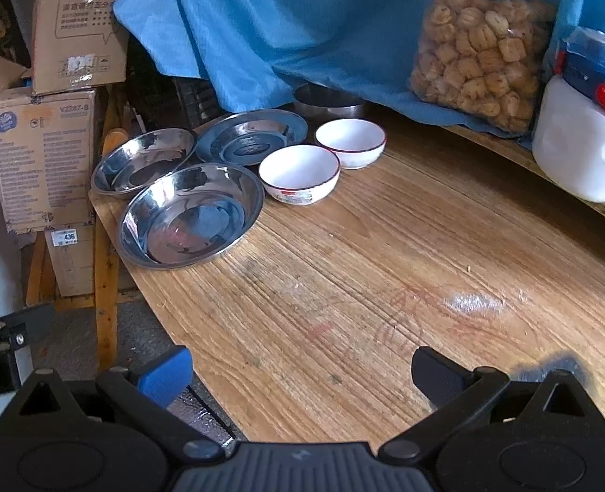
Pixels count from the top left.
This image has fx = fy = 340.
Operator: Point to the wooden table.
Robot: (390, 269)
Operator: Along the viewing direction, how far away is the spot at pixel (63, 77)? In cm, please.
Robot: 40.7 centimetres
